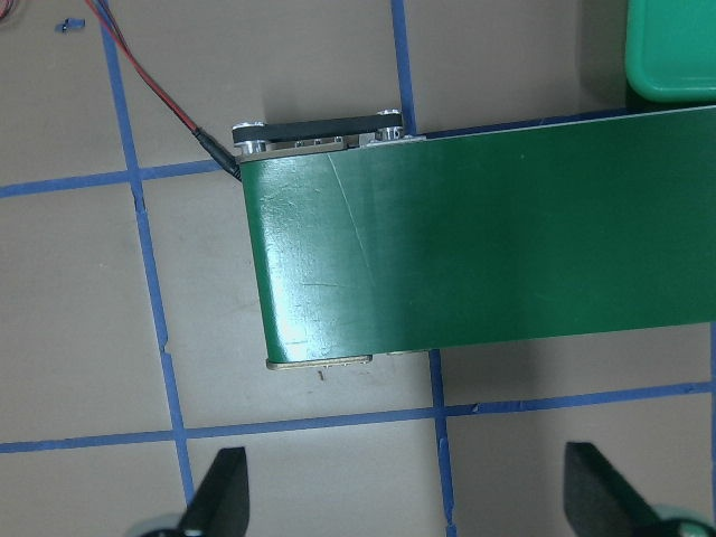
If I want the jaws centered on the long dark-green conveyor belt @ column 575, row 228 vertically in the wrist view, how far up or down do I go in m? up: 0.063m
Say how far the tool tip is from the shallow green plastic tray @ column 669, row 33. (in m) 0.413m
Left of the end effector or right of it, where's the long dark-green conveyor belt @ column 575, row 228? right
